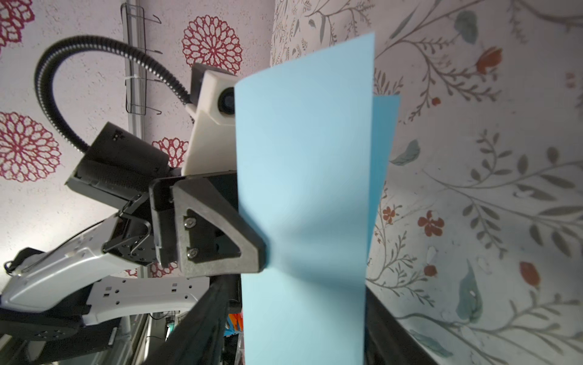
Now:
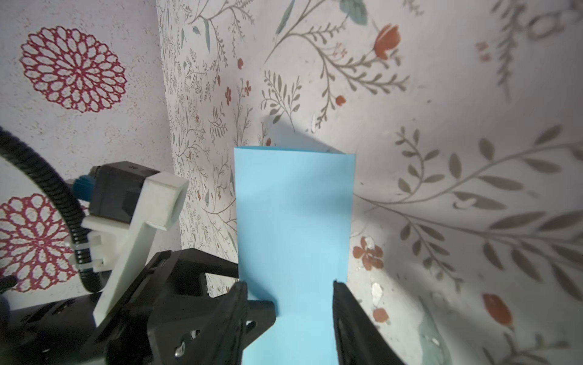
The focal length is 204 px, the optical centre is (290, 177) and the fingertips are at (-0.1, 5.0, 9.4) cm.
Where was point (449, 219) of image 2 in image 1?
[507, 204]
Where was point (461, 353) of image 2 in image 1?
[491, 303]
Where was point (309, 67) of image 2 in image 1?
[414, 70]
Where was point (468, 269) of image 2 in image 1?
[513, 242]
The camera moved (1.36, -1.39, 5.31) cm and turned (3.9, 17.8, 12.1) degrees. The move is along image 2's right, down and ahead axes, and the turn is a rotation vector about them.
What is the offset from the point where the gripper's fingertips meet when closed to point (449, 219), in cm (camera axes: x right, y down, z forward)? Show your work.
Same point in image 1: (507, 204)
Lens distortion: small
Without the rotation = (507, 204) rotated by (-3.9, -17.8, -12.1) degrees = (405, 180)
Parallax in x = 405 − 449 = -44 px
Pixels from centre = 405 − 290 = 115 px
Depth = (focal length × move right − pixels from centre × move ahead) / parallax = (204 × 1.36 − 115 × 5.31) / (-44) = (277.44 − 610.65) / (-44) = -333.21 / (-44) = 7.6 cm
Right of the camera = (x − centre x) × depth / focal length = (449 − 290) × 7.6 / 204 = 5.9 cm
Down from the camera = (y − centre y) × depth / focal length = (219 − 177) × 7.6 / 204 = 1.6 cm
Offset = (right, down, depth) − fingertips = (5.9, 1.6, 7.6) − (-0.1, 5.0, 9.4) = (6.0, -3.4, -1.8) cm
Between the fingers? no
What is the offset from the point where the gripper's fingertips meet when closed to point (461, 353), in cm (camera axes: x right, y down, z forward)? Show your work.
Same point in image 1: (491, 303)
Lens distortion: small
Without the rotation = (491, 303) rotated by (-3.9, -17.8, -12.1) degrees = (415, 261)
Parallax in y = 261 − 353 = -92 px
Pixels from centre = 261 − 177 = 84 px
Depth = (focal length × move down − pixels from centre × move ahead) / parallax = (204 × (-1.39) − 84 × 5.31) / (-92) = (-283.56 − 446.04) / (-92) = -729.6 / (-92) = 7.9 cm
Right of the camera ≈ 6.7 cm
Down from the camera ≈ 6.4 cm
Offset = (right, down, depth) − fingertips = (6.7, 6.4, 7.9) − (-0.1, 5.0, 9.4) = (6.8, 1.4, -1.5) cm
Between the fingers? no
